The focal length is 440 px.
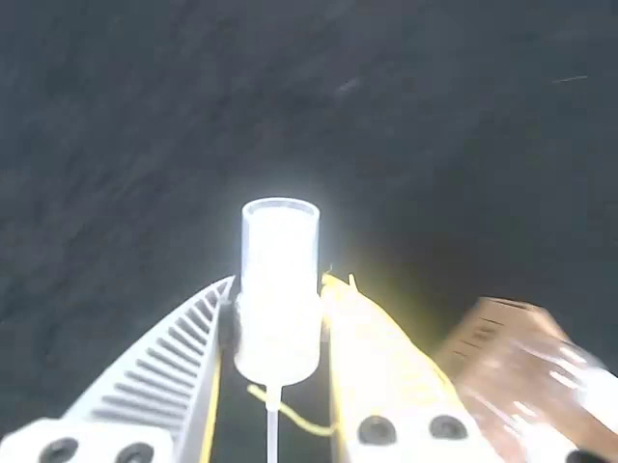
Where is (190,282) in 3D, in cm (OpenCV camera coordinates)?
(-6.9, 3.6, 28.4)

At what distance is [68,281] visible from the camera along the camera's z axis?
272mm

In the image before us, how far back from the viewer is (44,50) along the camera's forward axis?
26.5 cm

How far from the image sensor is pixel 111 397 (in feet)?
0.274

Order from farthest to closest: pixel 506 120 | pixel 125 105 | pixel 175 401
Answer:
pixel 506 120 → pixel 125 105 → pixel 175 401

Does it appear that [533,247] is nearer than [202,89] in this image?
No

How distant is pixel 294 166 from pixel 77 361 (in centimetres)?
18.3

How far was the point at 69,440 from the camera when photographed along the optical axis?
0.227 ft

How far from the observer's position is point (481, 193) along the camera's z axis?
1.044 ft

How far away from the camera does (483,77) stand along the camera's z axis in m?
0.314

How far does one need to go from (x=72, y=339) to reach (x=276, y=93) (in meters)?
0.201

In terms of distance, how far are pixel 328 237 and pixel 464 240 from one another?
0.101m

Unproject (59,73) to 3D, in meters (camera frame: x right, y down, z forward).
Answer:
(-0.144, -0.092, 0.268)

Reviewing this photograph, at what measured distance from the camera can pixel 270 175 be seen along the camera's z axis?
28.7cm

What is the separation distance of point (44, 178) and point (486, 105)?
0.974 feet

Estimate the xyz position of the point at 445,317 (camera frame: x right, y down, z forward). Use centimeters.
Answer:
(10.5, 6.5, 31.4)

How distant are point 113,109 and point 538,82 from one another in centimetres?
29.4

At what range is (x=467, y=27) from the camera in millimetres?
310

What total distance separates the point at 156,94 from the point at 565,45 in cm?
29.2

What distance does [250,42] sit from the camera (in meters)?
0.281

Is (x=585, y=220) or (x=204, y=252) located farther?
(x=585, y=220)

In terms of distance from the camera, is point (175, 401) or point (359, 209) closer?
point (175, 401)

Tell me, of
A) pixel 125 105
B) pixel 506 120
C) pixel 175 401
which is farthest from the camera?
pixel 506 120
